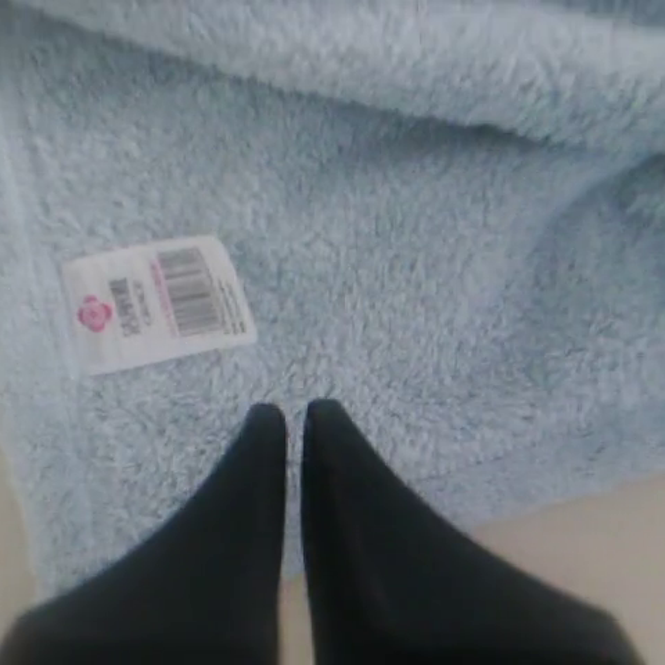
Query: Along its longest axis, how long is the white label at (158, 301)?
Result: Approximately 45 mm
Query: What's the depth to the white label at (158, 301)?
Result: Approximately 180 mm
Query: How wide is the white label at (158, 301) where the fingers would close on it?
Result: Approximately 31 mm
